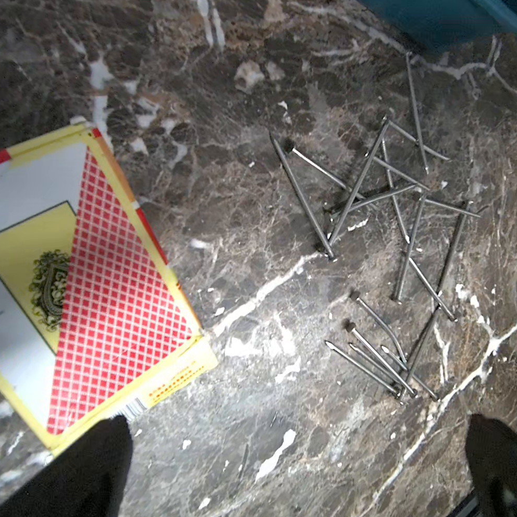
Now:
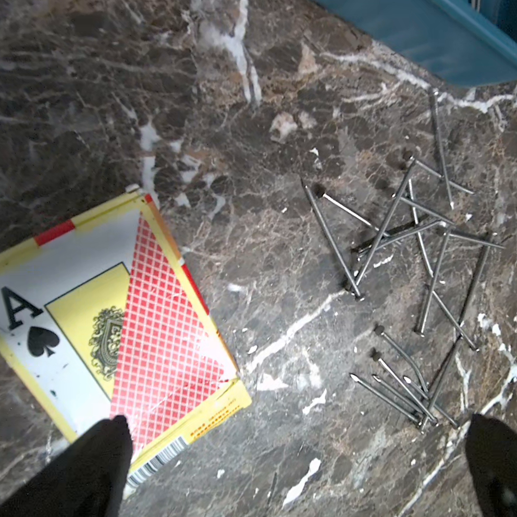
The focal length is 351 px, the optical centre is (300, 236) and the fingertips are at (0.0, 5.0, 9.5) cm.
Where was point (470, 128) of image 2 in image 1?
[444, 93]
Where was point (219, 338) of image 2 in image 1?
[181, 294]
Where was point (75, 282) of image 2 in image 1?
[11, 219]
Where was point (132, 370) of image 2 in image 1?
[80, 321]
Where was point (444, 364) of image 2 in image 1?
[423, 335]
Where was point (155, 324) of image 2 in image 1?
[106, 273]
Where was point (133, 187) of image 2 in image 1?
[79, 120]
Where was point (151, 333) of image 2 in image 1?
[102, 282]
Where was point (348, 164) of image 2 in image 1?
[319, 121]
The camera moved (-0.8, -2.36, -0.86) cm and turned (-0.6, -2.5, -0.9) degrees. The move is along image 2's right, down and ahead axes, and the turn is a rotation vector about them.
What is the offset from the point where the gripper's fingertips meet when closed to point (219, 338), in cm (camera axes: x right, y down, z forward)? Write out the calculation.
In image 1: (181, 294)
Lens distortion: small
Corrected for the turn = (181, 294) rotated by (0.6, 2.5, 0.9) degrees = (197, 288)
Shift in y = 288 - 338 = -50 px
Pixels from centre = 288 - 236 = 52 px
Depth = (focal length * move down - pixels from centre * move ahead) / shift = (351 * (-2.36) - 52 * (-0.86)) / (-50) = (-828.36 - (-44.72)) / (-50) = -783.64 / (-50) = 15.7 cm
Right of the camera ~ -3.6 cm
Down from the camera ~ 4.3 cm
From the fingertips = (right, down, depth) - fingertips = (-3.6, 4.3, 15.7) - (0.0, 5.0, 9.5) = (-3.6, -0.7, 6.2) cm
Is that point where the fingertips would close? no
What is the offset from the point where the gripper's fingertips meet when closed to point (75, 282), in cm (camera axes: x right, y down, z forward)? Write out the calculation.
In image 1: (11, 219)
Lens distortion: small
Corrected for the turn = (11, 219) rotated by (0.6, 2.5, 0.9) degrees = (36, 212)
Shift in y = 212 - 282 = -70 px
Pixels from centre = 212 - 236 = -24 px
Depth = (focal length * move down - pixels from centre * move ahead) / shift = (351 * (-2.36) - (-24) * (-0.86)) / (-70) = (-828.36 - 20.64) / (-70) = -849 / (-70) = 12.1 cm
Right of the camera = (x - centre x) * depth / focal length = (75 - 300) * 12.1 / 351 = -7.8 cm
Down from the camera = (y - centre y) * depth / focal length = (282 - 236) * 12.1 / 351 = 1.6 cm
From the fingertips = (right, down, depth) - fingertips = (-7.8, 1.6, 12.1) - (0.0, 5.0, 9.5) = (-7.8, -3.4, 2.6) cm
Is that point where the fingertips would close? no
